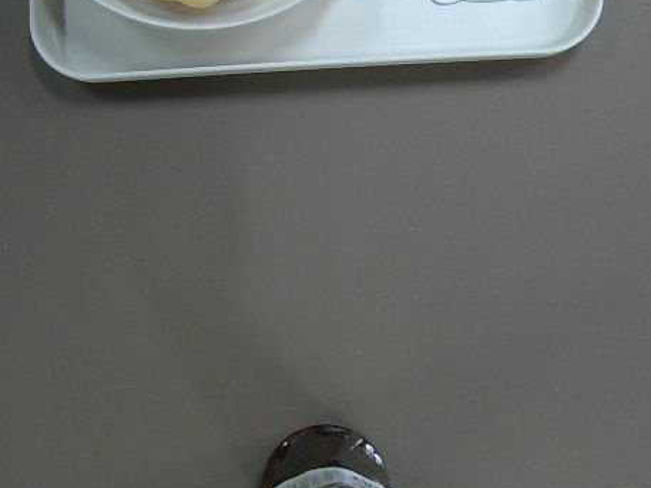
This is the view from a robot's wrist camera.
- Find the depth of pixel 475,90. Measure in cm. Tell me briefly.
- Roughly 36.2 cm from the viewpoint.
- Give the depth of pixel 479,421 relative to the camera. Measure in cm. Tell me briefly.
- Estimated at 34.1 cm.
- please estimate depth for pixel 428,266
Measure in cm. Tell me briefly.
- I'd estimate 35.0 cm.
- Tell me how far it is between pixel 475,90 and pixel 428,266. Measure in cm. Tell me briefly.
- Around 10.0 cm, point to point.
